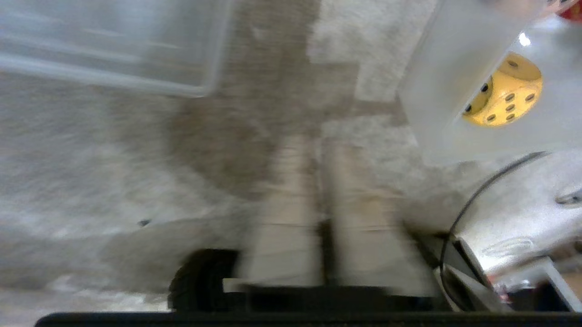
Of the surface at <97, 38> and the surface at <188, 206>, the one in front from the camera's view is the surface at <97, 38>.
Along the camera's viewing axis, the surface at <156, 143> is 250 millimetres out.
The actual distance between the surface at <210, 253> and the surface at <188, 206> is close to 138 millimetres.
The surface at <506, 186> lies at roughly 511 millimetres from the camera.
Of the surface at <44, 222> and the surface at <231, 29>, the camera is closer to the surface at <231, 29>.
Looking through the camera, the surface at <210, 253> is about 443 millimetres away.
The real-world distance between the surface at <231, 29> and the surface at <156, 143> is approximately 121 millimetres.
